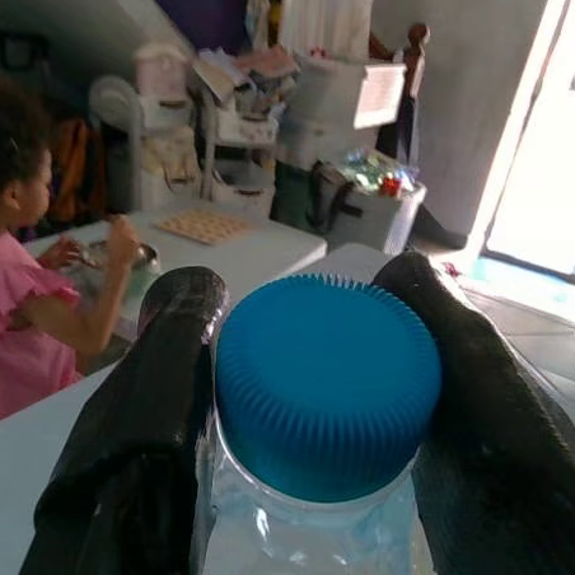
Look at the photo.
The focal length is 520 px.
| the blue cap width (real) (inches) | 1.1 |
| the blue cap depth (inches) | 2.6 |
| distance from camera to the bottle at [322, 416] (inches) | 2.4 |
